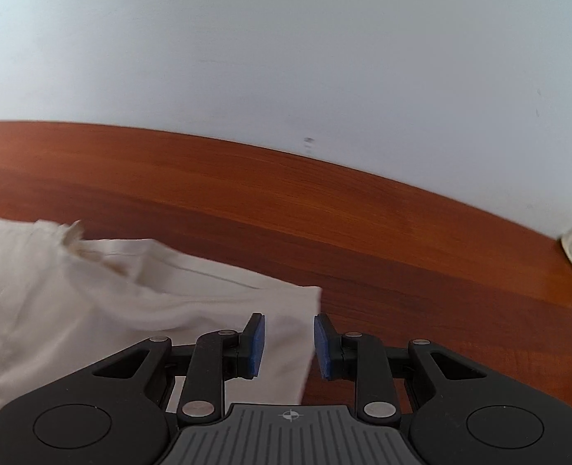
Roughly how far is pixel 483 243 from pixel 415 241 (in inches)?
3.48

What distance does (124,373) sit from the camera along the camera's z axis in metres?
0.070

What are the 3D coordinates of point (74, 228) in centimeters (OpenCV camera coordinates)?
(-19.5, -0.5, 23.6)

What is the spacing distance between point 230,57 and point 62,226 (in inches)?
8.87

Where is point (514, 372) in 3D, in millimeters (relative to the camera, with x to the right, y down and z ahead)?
(196, 118, 189)

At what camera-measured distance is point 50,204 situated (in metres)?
0.255

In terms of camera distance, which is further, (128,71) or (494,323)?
(128,71)

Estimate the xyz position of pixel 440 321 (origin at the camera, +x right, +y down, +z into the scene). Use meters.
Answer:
(0.125, 0.071, 0.218)

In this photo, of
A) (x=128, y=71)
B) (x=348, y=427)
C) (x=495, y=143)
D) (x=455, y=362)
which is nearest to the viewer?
(x=348, y=427)

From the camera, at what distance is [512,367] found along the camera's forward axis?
19.2 centimetres

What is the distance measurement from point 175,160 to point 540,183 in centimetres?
40.0

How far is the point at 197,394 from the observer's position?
0.059 meters

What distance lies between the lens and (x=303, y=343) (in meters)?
0.196

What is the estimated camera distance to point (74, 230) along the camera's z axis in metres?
0.235

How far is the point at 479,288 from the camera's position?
0.239 metres

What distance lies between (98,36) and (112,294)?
28.2 centimetres

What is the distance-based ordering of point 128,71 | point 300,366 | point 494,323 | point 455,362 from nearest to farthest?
point 455,362 → point 300,366 → point 494,323 → point 128,71

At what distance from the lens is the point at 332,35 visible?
0.712 ft

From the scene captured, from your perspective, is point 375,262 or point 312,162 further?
point 312,162

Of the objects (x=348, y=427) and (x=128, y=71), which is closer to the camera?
(x=348, y=427)

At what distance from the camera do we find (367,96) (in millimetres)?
252

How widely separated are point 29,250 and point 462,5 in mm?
430

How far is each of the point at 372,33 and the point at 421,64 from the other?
0.049m
